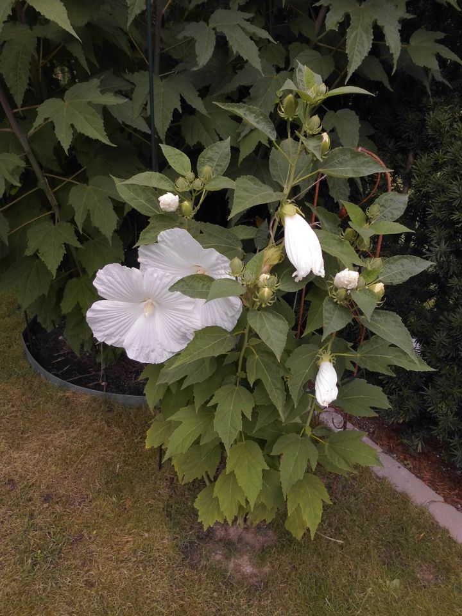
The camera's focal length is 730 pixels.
**What depth would a depth sensor at the camera report for the green leaf at column 77, row 113, in m?**
about 1.73 meters

**How far is the large white bloom at column 142, row 313 from me, looking through this camera, in m?**
about 1.56 meters

**What's the range from the camera to the hibiscus plant at column 250, row 311, in m?**
about 1.43 meters

**What's the length of the vector from the green leaf at column 77, row 113 to the hibiscus plant at column 250, row 311, in m?**
about 0.69 meters

**So how far is the large white bloom at column 142, row 313 from the spot at column 255, row 509, in m?**
about 0.65 meters

**Kindly provide the distance between the spot at column 282, row 429 and the spot at column 288, row 69. I need it in m.**
about 0.92 meters

